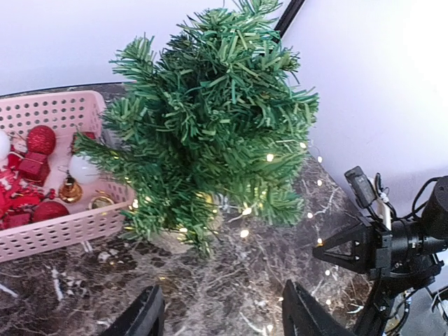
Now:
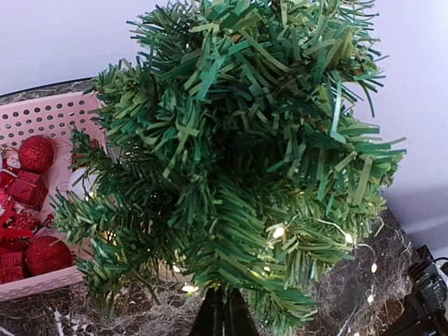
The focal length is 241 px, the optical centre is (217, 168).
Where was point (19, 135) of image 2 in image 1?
[26, 125]
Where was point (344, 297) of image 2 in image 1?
[309, 271]
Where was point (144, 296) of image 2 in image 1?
[131, 257]
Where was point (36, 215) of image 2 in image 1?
[39, 189]
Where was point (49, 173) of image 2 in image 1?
[50, 158]
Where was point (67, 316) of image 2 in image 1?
[63, 274]
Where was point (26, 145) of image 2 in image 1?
[35, 131]
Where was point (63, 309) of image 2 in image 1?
[60, 267]
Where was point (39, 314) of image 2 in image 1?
[38, 272]
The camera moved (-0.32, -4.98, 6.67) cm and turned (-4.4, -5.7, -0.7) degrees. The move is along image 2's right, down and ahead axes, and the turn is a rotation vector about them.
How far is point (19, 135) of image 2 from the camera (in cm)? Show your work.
In image 1: (26, 125)
Lens distortion: too large to triangulate
Depth by eye ≈ 23.8 cm
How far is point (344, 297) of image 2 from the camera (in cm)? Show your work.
In image 1: (309, 271)
Lens distortion: too large to triangulate
Depth by eye ≈ 30.8 cm
